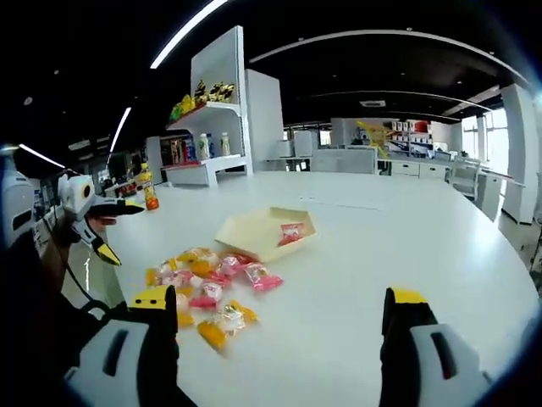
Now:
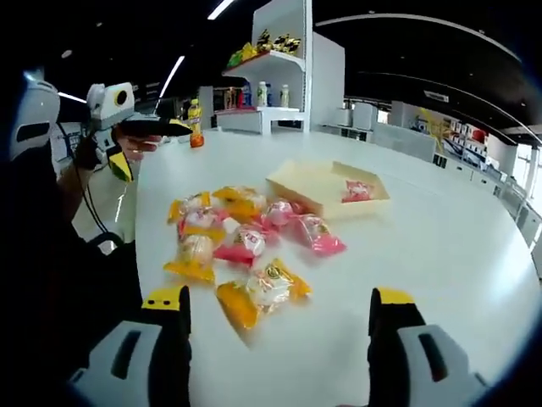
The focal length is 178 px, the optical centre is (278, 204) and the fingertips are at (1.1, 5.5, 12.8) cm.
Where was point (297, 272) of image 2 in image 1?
[248, 306]
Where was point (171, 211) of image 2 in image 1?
[148, 278]
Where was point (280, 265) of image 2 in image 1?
[235, 304]
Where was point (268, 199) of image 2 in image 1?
[220, 255]
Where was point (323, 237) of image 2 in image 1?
[263, 278]
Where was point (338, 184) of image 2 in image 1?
[275, 228]
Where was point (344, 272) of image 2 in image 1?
[283, 300]
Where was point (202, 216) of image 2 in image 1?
[174, 279]
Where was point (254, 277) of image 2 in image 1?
[218, 314]
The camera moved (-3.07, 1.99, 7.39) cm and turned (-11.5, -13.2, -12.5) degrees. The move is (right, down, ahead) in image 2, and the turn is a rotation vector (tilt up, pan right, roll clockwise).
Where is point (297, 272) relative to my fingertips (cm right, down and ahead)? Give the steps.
Match in image 1: (248, 306)
Lens distortion: too large to triangulate
Depth ≈ 16.1 cm
Right of the camera ≈ 1.7 cm
Down from the camera ≈ 6.5 cm
From the fingertips = (right, down, depth) − fingertips = (1.7, 6.5, 16.1) − (1.1, 5.5, 12.8) = (0.6, 1.0, 3.3) cm
Between the fingers? no
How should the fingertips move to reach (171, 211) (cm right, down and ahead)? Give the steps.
Match in image 1: (148, 278)
Lens distortion: too large to triangulate
Depth ≈ 22.8 cm
Right of the camera ≈ -15.8 cm
Down from the camera ≈ 1.1 cm
From the fingertips = (right, down, depth) − fingertips = (-15.8, 1.1, 22.8) − (1.1, 5.5, 12.8) = (-16.9, -4.4, 10.0) cm
Between the fingers? no
